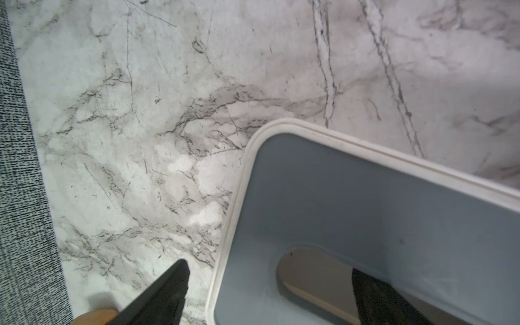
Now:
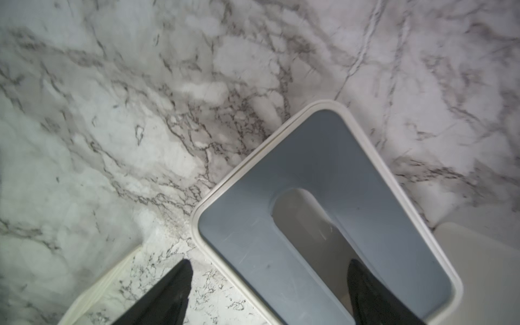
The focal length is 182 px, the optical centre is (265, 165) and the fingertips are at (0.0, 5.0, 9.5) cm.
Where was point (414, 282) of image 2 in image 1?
out of view
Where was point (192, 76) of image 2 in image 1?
[191, 209]
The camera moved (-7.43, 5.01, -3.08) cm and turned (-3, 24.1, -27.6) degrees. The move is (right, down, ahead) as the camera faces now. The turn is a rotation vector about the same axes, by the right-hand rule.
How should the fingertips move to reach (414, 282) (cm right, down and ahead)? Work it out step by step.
Same point in image 1: out of view, so can't triangulate
Depth by eye ≈ 13.2 cm
Right of the camera ≈ 10.8 cm
Down from the camera ≈ 8.0 cm
From the fingertips = (right, down, depth) - fingertips = (10.8, 8.0, 13.2) - (0.0, 5.0, 9.5) = (10.8, 3.0, 3.7) cm
Between the fingers? no
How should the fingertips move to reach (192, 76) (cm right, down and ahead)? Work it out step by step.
Same point in image 1: (191, 209)
Lens distortion: small
Corrected for the turn = (191, 209) rotated by (3, -24.1, 27.6) degrees = (63, 138)
Disparity in x = 63 - 192 = -129 px
Pixels from centre = 63 - 265 = -202 px
Depth = (focal length · move right - pixels from centre · move ahead) / disparity = (182 · (-7.43) - (-202) · (-3.08)) / (-129) = (-1352.26 - 622.16) / (-129) = -1974.42 / (-129) = 15.3 cm
Right of the camera ≈ -6.1 cm
Down from the camera ≈ -7.0 cm
From the fingertips = (right, down, depth) - fingertips = (-6.1, -7.0, 15.3) - (0.0, 5.0, 9.5) = (-6.1, -12.0, 5.8) cm
Between the fingers? no
